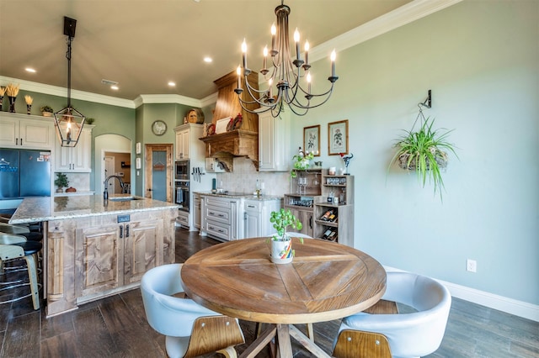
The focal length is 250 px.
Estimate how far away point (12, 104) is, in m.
4.789
